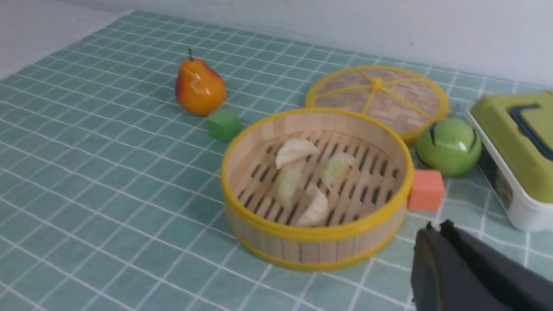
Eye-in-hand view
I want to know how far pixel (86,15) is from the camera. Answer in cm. 105.5 centimeters
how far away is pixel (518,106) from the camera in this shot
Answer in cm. 47.7 centimeters
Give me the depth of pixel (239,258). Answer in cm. 43.0 centimeters
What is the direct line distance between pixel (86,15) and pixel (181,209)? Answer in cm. 82.6 centimeters
